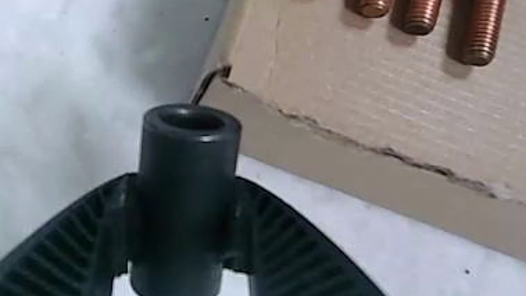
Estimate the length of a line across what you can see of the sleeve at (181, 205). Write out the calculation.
Real span ≈ 2.0 cm
Edges: (134, 200), (232, 212)
Span in the image = sqrt((232 - 134)^2 + (212 - 200)^2) = 99 px
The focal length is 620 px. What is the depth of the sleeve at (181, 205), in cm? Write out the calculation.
Depth = focal length * real span / span in the image = 620 * 2.0 / 99 = 12.5 cm
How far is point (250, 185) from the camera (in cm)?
13.0
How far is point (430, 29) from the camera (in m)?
0.194
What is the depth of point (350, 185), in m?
0.171
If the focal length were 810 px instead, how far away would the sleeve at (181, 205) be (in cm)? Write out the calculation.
Depth = focal length * real span / span in the image = 810 * 2.0 / 99 = 16.4 cm
